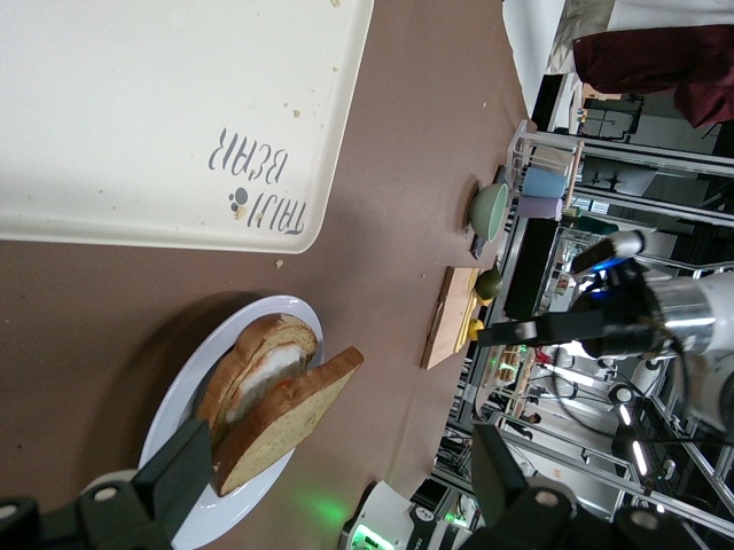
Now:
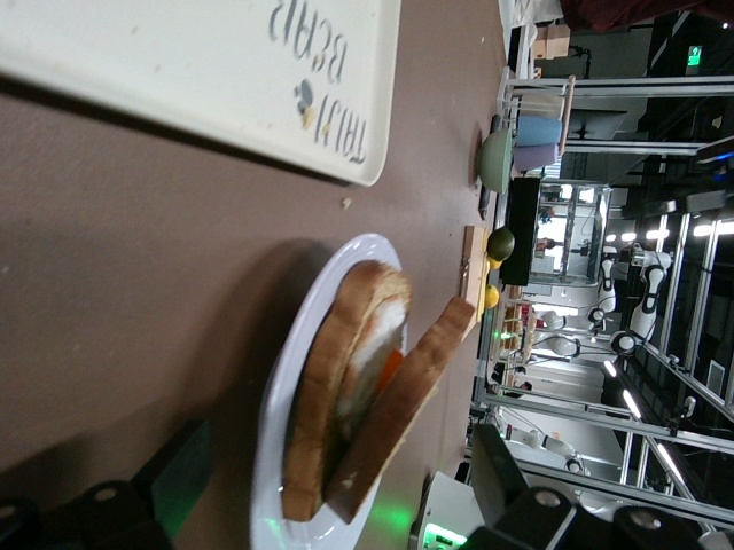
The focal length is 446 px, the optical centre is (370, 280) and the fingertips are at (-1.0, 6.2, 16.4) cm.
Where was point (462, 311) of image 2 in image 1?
[347, 360]
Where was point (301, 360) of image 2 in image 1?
[197, 380]
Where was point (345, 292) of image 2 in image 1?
[243, 338]
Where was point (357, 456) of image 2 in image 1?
[222, 451]
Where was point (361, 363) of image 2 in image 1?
[247, 388]
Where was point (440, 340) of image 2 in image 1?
[306, 383]
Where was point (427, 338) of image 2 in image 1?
[295, 380]
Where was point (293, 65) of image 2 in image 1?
[229, 181]
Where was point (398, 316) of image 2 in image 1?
[289, 358]
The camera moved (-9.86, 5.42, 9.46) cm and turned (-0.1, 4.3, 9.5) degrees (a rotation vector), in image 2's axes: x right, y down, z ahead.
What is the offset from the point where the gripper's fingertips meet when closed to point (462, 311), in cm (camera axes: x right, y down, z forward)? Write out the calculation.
In image 1: (347, 360)
Lens distortion: small
Without the rotation = (347, 360) rotated by (0.1, -4.3, -9.5) degrees = (327, 365)
Parallax in x = 327 − 462 = -135 px
Pixels from centre = 327 − 370 = -43 px
Depth = (focal length × move right − pixels from centre × move ahead) / parallax = (446 × (-9.86) − (-43) × 9.46) / (-135) = (-4397.56 − (-406.78)) / (-135) = -3990.78 / (-135) = 29.6 cm
Right of the camera = (x − centre x) × depth / focal length = (462 − 370) × 29.6 / 446 = 6.1 cm
Down from the camera = (y − centre y) × depth / focal length = (311 − 280) × 29.6 / 446 = 2.1 cm
Offset = (right, down, depth) − fingertips = (6.1, 2.1, 29.6) − (-1.0, 6.2, 16.4) = (7.1, -4.1, 13.2) cm
Is that point where the fingertips would close? no
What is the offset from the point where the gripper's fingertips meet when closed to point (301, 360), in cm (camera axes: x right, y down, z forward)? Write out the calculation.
In image 1: (197, 380)
Lens distortion: small
Without the rotation = (197, 380) rotated by (0.1, -4.3, -9.5) degrees = (177, 413)
Parallax in x = 177 − 301 = -124 px
Pixels from centre = 177 − 370 = -193 px
Depth = (focal length × move right − pixels from centre × move ahead) / parallax = (446 × (-9.86) − (-193) × 9.46) / (-124) = (-4397.56 − (-1825.78)) / (-124) = -2571.78 / (-124) = 20.7 cm
Right of the camera = (x − centre x) × depth / focal length = (301 − 370) × 20.7 / 446 = -3.2 cm
Down from the camera = (y − centre y) × depth / focal length = (360 − 280) × 20.7 / 446 = 3.7 cm
Offset = (right, down, depth) − fingertips = (-3.2, 3.7, 20.7) − (-1.0, 6.2, 16.4) = (-2.2, -2.5, 4.3) cm
Is that point where the fingertips would close? no
